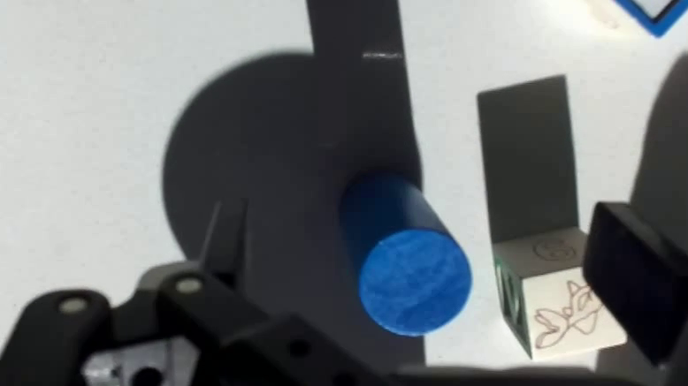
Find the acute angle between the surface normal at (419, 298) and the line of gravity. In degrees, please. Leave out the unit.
0
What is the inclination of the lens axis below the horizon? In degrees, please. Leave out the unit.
72
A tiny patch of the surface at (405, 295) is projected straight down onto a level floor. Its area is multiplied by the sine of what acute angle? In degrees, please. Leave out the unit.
90
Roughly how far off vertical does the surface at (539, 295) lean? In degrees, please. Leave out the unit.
87
